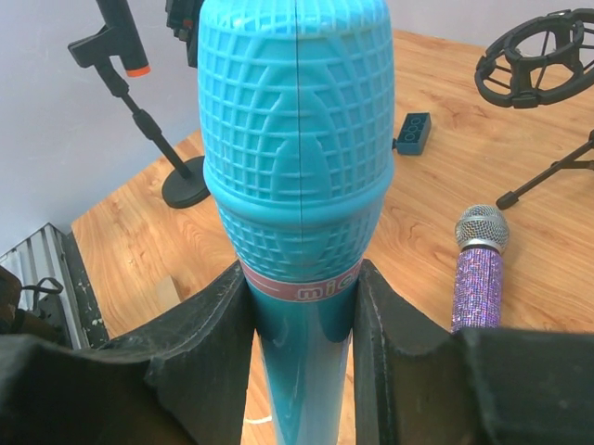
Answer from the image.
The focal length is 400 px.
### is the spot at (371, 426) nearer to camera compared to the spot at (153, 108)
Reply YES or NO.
YES

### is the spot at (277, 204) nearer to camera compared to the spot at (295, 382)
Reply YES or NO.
YES

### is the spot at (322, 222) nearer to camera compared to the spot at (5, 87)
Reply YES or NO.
YES

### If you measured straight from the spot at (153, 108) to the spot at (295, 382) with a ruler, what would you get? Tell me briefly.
Looks like 0.745 m.

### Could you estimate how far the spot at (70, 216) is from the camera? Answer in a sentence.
Its depth is about 0.793 m.

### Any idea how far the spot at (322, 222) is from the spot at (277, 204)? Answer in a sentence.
My estimate is 0.010 m.

